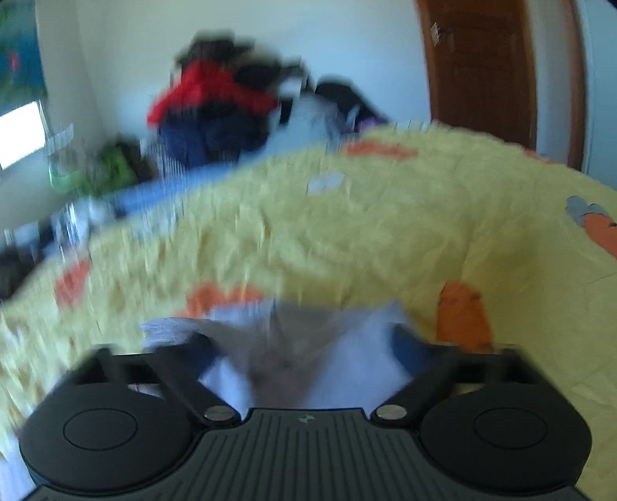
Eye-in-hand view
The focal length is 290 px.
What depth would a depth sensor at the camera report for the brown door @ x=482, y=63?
about 1454 mm
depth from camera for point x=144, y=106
about 1867 mm
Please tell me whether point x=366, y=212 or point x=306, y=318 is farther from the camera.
point x=366, y=212
